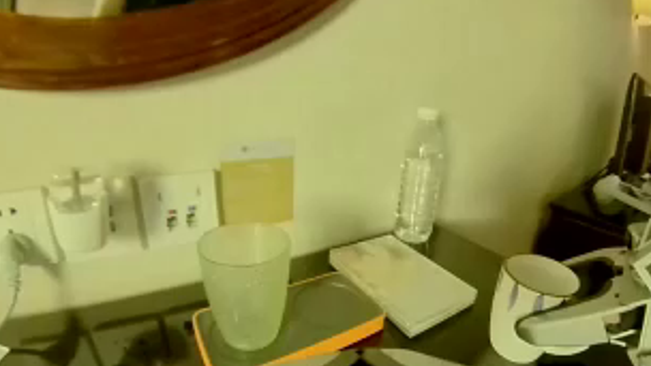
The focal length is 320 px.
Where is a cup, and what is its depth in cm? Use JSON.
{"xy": [234, 290], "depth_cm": 23.7}
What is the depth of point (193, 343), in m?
0.285
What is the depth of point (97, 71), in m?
0.251
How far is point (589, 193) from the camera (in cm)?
117.9
